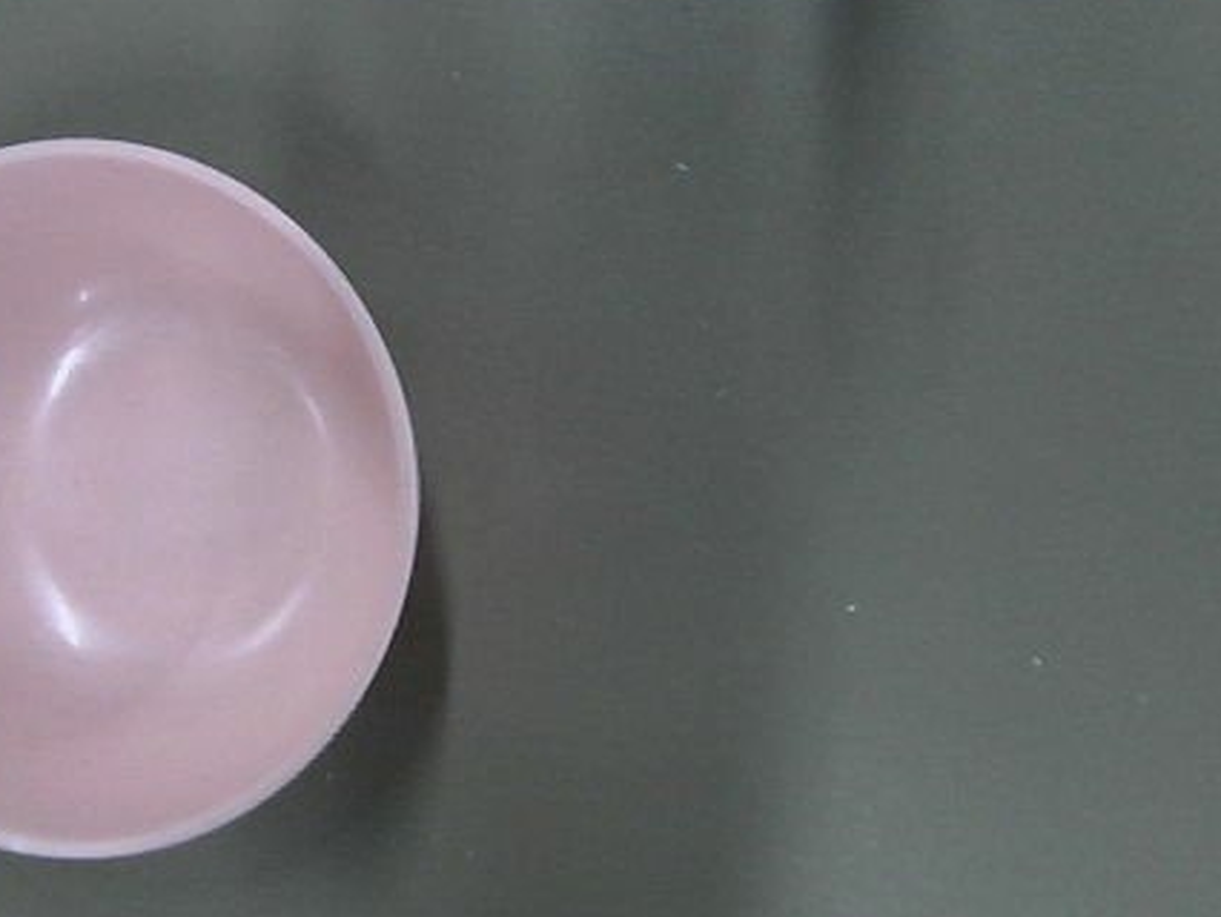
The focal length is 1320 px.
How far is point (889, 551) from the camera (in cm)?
28.6
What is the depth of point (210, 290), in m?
0.294
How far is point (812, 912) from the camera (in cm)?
28.7
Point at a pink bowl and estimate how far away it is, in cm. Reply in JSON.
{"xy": [81, 457], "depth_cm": 30.5}
